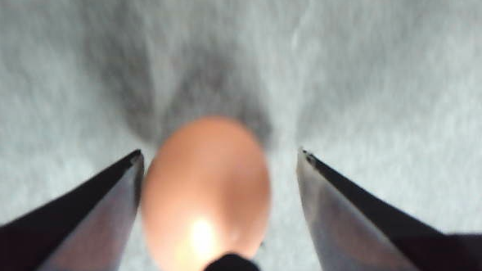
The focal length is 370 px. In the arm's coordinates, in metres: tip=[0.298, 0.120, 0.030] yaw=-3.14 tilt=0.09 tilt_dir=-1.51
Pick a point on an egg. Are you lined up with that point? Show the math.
Egg: at (206, 200)
Going straight down, the gripper lands at: (229, 176)
Offset right in the picture ~ -0.006 m
Offset up in the picture ~ 0.010 m (as if seen from straight overhead; perspective puts the point's pixel below the landing spot)
Picture right, in the arm's axes = (cos(yaw), sin(yaw)) = (cos(-3.14), sin(-3.14)) = (-1.000, -0.002)
Picture up, in the arm's axes = (-sin(yaw), cos(yaw)) = (0.002, -1.000)
Move = offset right * picture right + offset up * picture up = -0.006 * (-1.000, -0.002) + 0.010 * (0.002, -1.000) = (0.006, -0.010) m
Goal = tip + move = (0.298, 0.120) + (0.006, -0.010) = (0.304, 0.110) m
Distance to move = sqrt(0.006**2 + (-0.010)**2) = 0.012 m
Lined up (within 0.02 m)? 0.012 < 0.02, so yes
